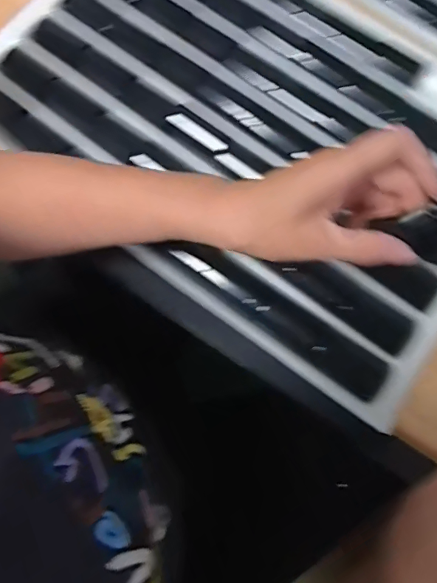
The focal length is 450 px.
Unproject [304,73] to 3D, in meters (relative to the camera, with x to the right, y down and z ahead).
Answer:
(0.087, -0.220, 0.418)

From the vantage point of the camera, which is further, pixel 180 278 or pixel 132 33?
pixel 132 33

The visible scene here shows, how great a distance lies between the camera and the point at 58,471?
267 millimetres

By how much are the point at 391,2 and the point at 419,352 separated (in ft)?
1.167

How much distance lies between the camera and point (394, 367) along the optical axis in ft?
1.202

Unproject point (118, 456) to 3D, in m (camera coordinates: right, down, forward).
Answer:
(-0.064, 0.107, 0.327)

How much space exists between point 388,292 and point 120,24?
372mm

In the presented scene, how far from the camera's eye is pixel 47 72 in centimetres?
43.2

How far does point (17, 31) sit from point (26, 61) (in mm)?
34

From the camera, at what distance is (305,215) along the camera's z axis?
25.9cm

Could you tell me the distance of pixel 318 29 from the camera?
416 mm

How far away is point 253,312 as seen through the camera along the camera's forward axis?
0.393 meters

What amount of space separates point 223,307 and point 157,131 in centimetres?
17.9

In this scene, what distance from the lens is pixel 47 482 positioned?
25.6cm

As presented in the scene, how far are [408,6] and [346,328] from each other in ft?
1.111

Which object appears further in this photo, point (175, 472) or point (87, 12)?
point (175, 472)

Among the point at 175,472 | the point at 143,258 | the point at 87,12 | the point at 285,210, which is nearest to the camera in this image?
the point at 285,210

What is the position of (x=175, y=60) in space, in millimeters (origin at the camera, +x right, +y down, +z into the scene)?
(-42, -232, 429)

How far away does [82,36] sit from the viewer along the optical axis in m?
0.438

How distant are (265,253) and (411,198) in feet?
0.319

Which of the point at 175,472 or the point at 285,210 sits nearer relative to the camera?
the point at 285,210

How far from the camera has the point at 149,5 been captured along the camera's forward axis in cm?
43.5

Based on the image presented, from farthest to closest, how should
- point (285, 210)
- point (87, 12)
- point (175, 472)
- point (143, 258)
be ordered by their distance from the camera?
1. point (175, 472)
2. point (87, 12)
3. point (143, 258)
4. point (285, 210)
